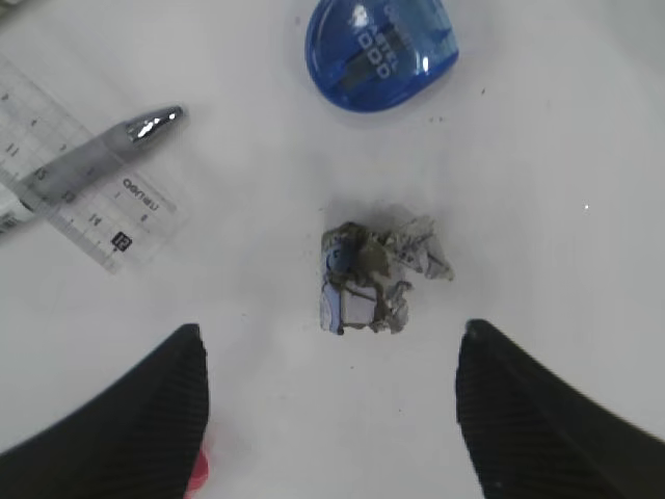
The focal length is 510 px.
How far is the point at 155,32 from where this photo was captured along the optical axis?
0.153 meters

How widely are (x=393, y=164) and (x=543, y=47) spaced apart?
0.186 feet

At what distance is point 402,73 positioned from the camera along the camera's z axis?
14.0cm

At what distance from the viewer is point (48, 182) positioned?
0.503 ft

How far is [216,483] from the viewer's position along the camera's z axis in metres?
0.201

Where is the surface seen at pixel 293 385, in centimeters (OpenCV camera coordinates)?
(-1.5, 5.7, 18.9)

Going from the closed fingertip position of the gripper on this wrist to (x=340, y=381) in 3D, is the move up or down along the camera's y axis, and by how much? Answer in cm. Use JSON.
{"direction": "down", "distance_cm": 3.0}

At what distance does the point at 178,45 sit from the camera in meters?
0.154

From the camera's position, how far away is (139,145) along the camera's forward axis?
155mm

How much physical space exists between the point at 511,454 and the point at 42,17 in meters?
0.167

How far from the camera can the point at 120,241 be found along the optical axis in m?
0.158

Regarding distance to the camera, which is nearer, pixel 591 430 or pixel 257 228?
pixel 591 430

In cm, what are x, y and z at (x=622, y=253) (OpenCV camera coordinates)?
(9.8, 0.8, 17.5)

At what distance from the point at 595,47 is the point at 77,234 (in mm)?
168

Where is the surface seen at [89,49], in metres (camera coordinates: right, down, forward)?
(-0.073, -0.054, 0.154)

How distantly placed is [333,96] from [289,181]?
35mm

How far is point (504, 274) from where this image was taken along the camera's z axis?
0.177m

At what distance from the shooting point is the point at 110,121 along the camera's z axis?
0.159m

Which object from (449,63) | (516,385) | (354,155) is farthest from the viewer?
(354,155)

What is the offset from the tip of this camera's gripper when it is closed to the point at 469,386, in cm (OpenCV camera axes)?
(3.0, 0.8, -1.1)

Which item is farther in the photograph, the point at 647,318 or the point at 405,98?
the point at 647,318

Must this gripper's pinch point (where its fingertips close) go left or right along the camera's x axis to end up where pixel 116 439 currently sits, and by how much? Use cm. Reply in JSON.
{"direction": "left", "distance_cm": 3.0}

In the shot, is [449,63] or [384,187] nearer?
[449,63]

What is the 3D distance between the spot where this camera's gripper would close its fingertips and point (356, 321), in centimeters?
3.6

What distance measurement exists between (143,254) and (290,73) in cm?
7.8

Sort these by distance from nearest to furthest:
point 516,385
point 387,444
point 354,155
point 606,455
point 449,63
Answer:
point 606,455 < point 516,385 < point 449,63 < point 354,155 < point 387,444

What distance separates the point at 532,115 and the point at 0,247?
0.179 m
